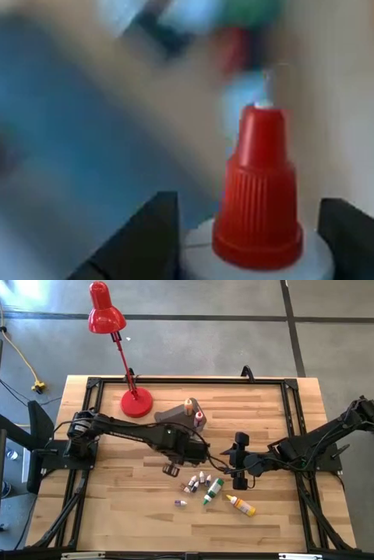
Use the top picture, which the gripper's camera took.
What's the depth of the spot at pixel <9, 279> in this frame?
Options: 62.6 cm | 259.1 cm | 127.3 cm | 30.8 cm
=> 30.8 cm
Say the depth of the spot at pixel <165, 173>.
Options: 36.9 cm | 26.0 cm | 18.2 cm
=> 26.0 cm
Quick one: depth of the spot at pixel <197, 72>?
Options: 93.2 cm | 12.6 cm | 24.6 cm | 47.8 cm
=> 24.6 cm
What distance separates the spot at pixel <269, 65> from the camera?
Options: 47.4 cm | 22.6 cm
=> 22.6 cm
